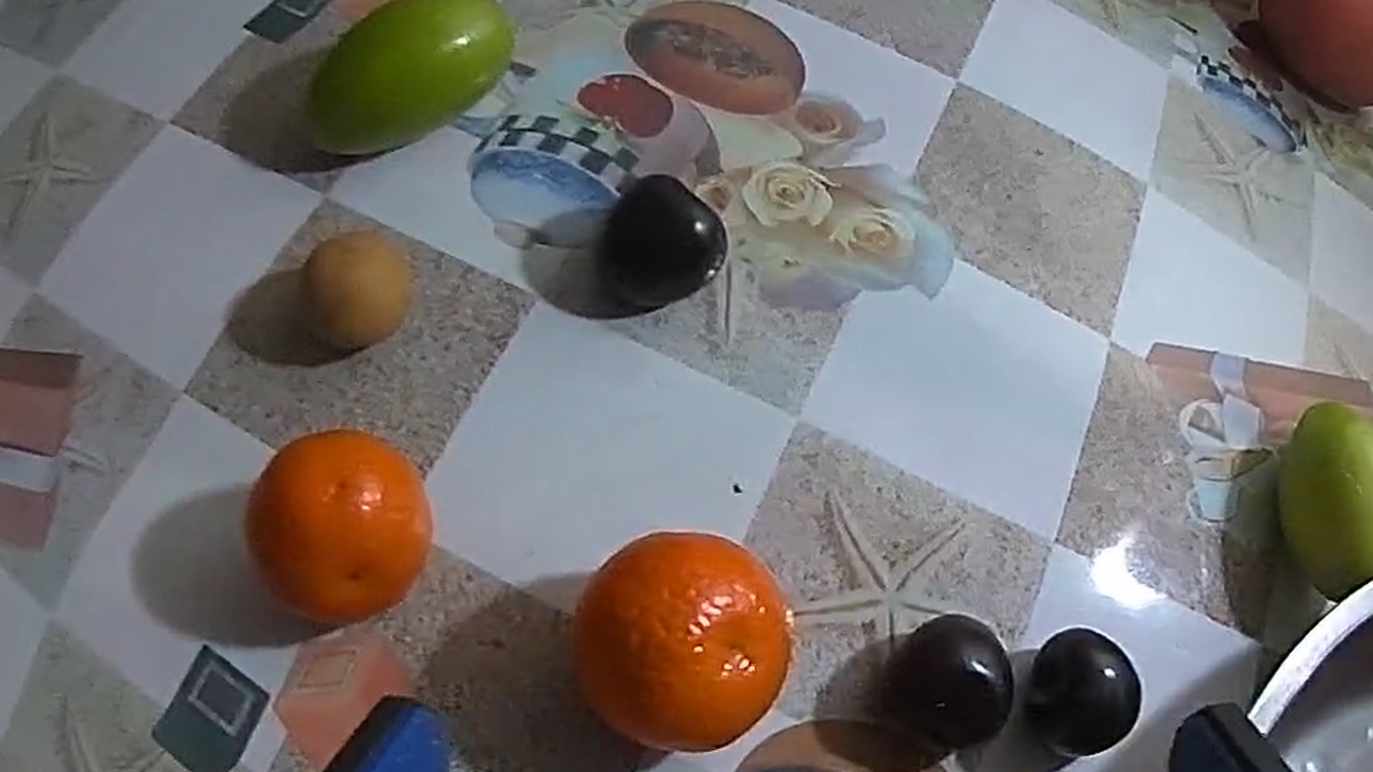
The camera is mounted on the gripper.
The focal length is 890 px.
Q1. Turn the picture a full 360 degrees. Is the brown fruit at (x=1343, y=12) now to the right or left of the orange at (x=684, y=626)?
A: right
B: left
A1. A

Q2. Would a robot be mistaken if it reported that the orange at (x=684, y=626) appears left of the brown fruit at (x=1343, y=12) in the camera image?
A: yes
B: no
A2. B

